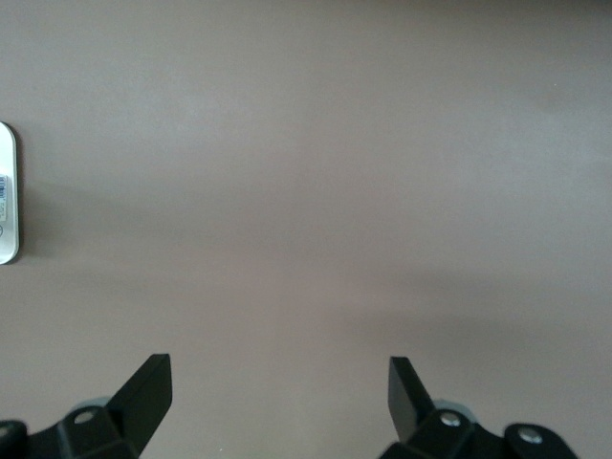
Q: I'm wondering how far the spot at pixel [273, 244] is from the spot at pixel [2, 201]. Use meters.
A: 0.413
Q: the depth at the spot at pixel [297, 130]? Use meters.
A: 0.546
Q: Depth estimate for the spot at pixel [577, 273], please. Use meters.
A: 0.576
Q: How far into the scene is the spot at pixel [504, 191], counting from the camera? Use meters.
A: 0.557
Q: Please compute the straight-line distance between the spot at pixel [577, 273] and the spot at pixel [504, 191]. Use meters.
A: 0.179
Q: How far away from the viewer does the spot at pixel [137, 102] sit? Use meters.
A: 0.542
